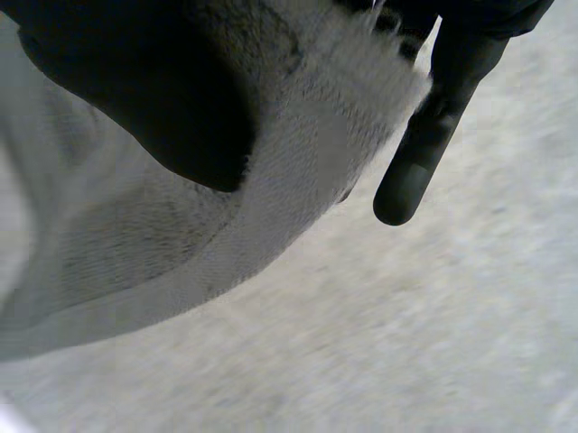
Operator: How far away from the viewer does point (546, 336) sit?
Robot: Approximately 72.4 cm
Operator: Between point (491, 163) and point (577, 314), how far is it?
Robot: Approximately 38.6 cm
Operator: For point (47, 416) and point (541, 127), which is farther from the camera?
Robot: Point (541, 127)
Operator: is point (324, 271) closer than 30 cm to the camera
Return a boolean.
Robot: False
